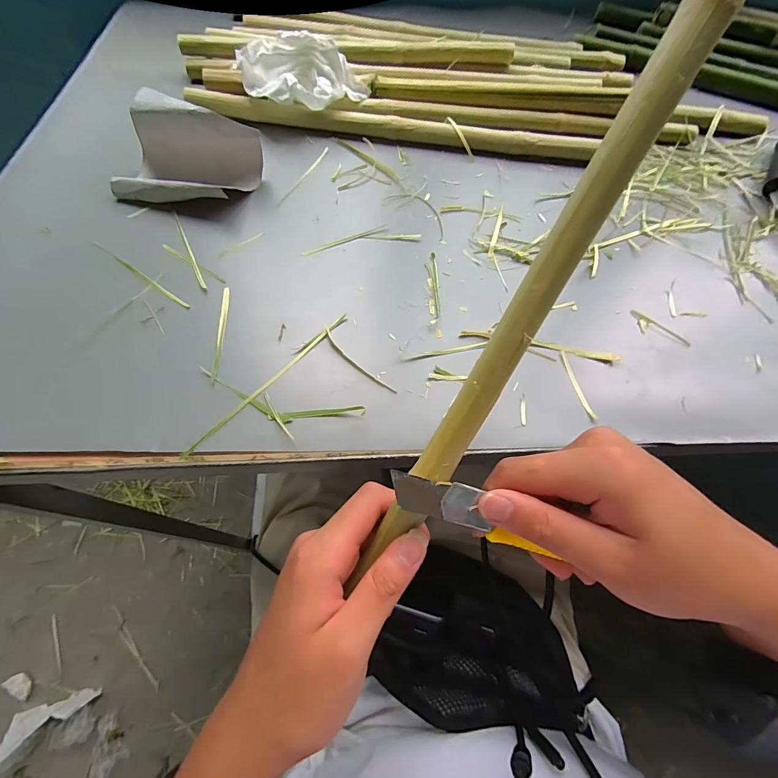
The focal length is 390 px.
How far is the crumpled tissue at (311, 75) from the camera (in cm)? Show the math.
Edge pixels: (243, 88), (369, 88)
Actual span: about 12.8 cm
Span in the image = 369 - 243 = 126 px
Depth = focal length * actual span / span in the image = 390 * 12.8 / 126 = 39.6 cm
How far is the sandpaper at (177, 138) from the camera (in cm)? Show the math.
Edge pixels: (110, 179), (261, 179)
Actual span: about 13.6 cm
Span in the image = 261 - 110 = 151 px
Depth = focal length * actual span / span in the image = 390 * 13.6 / 151 = 35.1 cm
